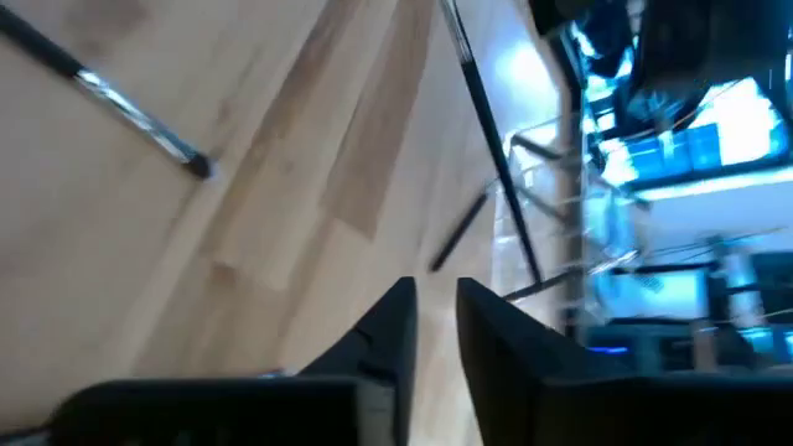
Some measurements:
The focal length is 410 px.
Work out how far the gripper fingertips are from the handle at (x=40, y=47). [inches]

5.7

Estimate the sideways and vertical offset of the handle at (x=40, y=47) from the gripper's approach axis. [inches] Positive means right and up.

-4.9, 2.5

